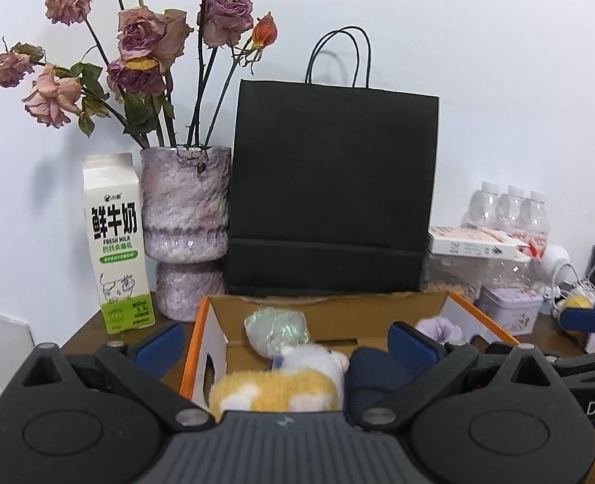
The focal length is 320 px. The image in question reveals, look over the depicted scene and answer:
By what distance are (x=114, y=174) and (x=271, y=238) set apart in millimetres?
216

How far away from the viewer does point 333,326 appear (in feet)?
1.278

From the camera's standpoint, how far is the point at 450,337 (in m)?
0.322

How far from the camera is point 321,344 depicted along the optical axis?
39.1cm

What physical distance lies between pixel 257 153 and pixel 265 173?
26 mm

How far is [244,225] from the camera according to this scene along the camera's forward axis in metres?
0.389

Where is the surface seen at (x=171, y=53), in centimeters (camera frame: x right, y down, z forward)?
(-12.5, -19.1, 26.2)

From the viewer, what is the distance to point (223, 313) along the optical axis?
36.2 centimetres

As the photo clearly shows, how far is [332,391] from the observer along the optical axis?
0.703 ft

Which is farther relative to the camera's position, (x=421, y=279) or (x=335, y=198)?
(x=421, y=279)

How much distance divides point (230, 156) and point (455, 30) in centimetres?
44.4

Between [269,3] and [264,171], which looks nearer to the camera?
[264,171]

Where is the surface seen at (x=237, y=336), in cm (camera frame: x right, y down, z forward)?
(-7.3, 11.6, 37.3)

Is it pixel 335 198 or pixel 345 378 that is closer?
pixel 345 378

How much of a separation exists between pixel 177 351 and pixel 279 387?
4.40 inches

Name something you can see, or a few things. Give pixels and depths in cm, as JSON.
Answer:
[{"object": "black paper bag", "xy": [331, 192], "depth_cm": 38.0}, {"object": "milk carton", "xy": [118, 243], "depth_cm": 34.9}, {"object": "open cardboard box", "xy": [331, 309], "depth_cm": 38.2}]

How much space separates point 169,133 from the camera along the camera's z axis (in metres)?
0.348

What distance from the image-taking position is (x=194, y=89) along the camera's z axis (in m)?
0.442
